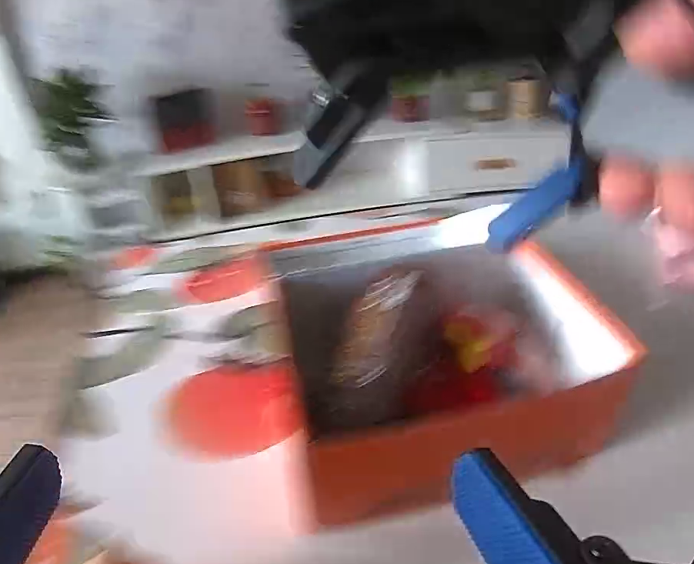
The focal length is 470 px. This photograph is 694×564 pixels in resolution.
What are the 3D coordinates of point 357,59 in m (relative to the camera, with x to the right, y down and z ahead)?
(0.006, -0.077, 0.150)

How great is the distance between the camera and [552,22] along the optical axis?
0.120 m

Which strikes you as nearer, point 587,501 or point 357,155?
point 587,501

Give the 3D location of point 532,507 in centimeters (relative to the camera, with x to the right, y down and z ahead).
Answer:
(4.1, 4.5, 8.5)

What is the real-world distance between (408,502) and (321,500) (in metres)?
0.060

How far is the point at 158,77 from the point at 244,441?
4.856 feet

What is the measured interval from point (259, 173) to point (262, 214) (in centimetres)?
13.7

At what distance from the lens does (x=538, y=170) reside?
1578mm

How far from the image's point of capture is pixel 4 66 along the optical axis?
120.8 centimetres

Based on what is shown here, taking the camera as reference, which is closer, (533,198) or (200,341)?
(533,198)

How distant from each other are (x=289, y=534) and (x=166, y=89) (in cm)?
156.6

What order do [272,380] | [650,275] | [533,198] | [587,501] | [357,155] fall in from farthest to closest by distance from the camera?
[357,155] → [650,275] → [272,380] → [587,501] → [533,198]

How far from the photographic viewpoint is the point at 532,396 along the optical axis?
239mm

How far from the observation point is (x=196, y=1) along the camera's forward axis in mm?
1333

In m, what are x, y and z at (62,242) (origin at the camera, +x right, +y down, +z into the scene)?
(-1.098, -0.167, 1.587)

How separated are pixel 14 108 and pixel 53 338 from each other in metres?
0.863

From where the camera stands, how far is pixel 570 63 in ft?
0.427

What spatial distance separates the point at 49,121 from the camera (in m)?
1.186

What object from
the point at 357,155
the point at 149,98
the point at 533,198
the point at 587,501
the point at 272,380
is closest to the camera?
the point at 533,198

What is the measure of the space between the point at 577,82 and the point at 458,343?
0.847 feet

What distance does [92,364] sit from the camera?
17.48 inches

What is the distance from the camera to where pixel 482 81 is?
5.078ft

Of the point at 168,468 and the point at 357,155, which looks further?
the point at 357,155
